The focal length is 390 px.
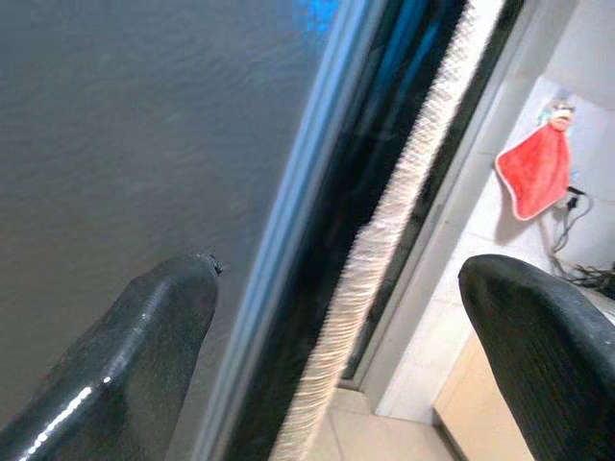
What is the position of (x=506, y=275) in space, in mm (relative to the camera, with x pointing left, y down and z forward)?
(-42, 9, 82)

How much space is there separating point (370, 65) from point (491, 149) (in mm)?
1165

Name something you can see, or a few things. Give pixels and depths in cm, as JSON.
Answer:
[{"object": "red towel", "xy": [533, 173], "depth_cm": 106.7}]

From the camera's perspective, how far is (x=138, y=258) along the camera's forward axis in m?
0.104

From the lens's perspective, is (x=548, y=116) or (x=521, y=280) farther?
(x=548, y=116)

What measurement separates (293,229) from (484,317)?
5.5cm

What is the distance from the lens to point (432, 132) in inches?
4.43

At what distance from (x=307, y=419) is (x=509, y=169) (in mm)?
1132

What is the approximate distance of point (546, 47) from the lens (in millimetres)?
1039

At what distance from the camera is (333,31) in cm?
10.0

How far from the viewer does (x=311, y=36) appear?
10.2 cm

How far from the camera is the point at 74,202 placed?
0.103 m

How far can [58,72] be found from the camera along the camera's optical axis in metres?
0.093

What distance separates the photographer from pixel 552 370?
65 millimetres

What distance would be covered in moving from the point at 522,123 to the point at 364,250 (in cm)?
115.5

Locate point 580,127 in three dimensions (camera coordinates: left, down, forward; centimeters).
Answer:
(-75.6, -28.9, 107.8)

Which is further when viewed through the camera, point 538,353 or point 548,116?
point 548,116

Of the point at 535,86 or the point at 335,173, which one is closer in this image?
the point at 335,173
